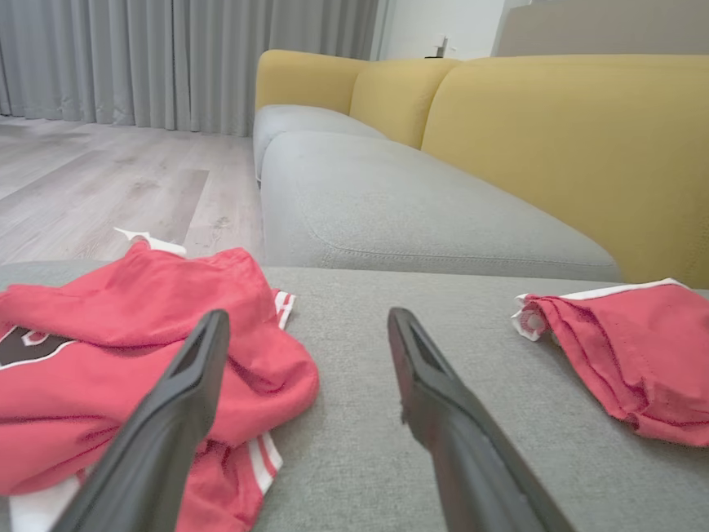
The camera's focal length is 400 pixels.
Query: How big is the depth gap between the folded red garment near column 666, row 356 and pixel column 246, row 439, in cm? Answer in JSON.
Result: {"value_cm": 8.7}
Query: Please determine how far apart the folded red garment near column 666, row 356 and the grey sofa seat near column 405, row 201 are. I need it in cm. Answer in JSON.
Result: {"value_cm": 50.6}
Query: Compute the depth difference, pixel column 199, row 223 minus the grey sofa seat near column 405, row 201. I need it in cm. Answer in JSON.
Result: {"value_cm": 75.7}
